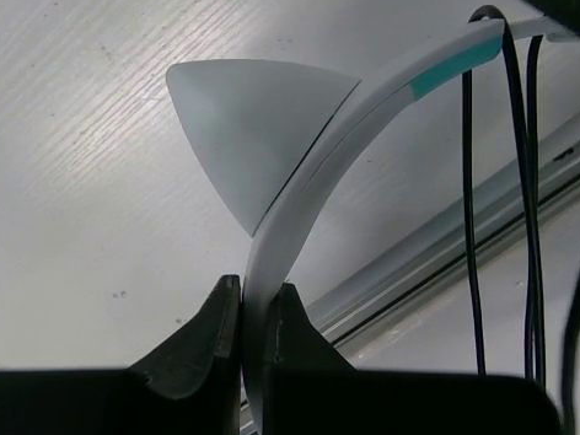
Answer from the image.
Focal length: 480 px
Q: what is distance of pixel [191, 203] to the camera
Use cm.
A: 27.6
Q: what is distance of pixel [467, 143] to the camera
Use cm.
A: 26.7
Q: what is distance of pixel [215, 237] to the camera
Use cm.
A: 28.4
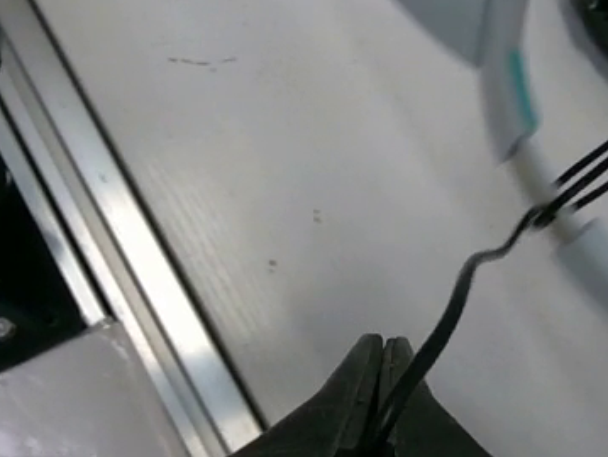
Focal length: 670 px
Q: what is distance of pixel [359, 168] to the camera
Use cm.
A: 42.3
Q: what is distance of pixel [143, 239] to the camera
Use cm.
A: 39.2
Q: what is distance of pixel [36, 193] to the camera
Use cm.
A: 39.3
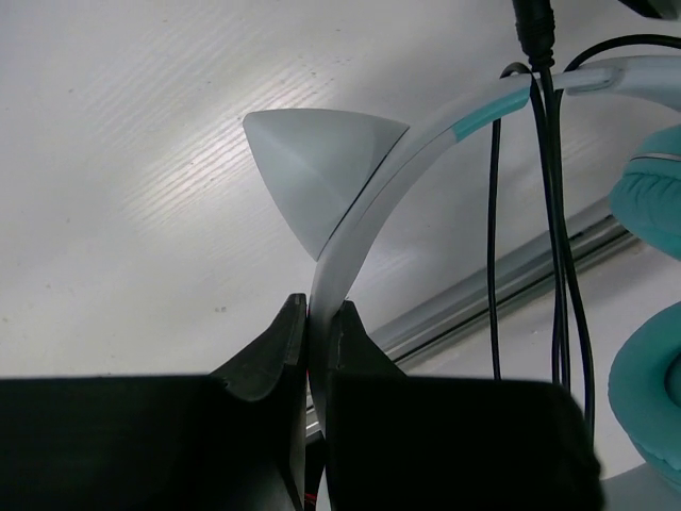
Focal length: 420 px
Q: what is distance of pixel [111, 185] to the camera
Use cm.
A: 29.1
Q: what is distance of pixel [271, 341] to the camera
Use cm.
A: 9.9
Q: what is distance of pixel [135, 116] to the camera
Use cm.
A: 27.5
